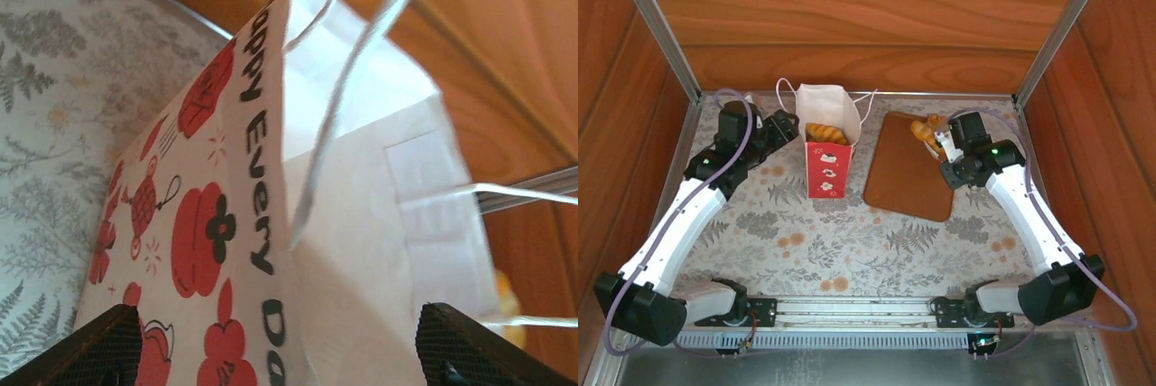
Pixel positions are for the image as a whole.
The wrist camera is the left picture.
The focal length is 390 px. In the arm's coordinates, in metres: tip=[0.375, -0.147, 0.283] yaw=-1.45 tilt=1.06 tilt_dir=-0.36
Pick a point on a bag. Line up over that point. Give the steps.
Bag: pixel (352, 280)
Spot straight below the gripper: (48, 347)
Offset right in the image ≈ 0.162 m
Offset up in the image ≈ 0.046 m
Image right, in the arm's axes = (cos(yaw), sin(yaw)) = (cos(-1.45), sin(-1.45)) = (0.121, -0.993)
Image up, in the arm's axes = (-sin(yaw), cos(yaw)) = (0.993, 0.121)
Move = offset right × image right + offset up × image up = 0.162 × (0.121, -0.993) + 0.046 × (0.993, 0.121) = (0.065, -0.155) m
Goal = tip + move = (0.375, -0.147) + (0.065, -0.155) = (0.440, -0.302) m
Distance to move = √(0.065² + (-0.155)²) = 0.168 m
Lined up before the move (within 0.02 m)? 0.168 ≥ 0.02, so no
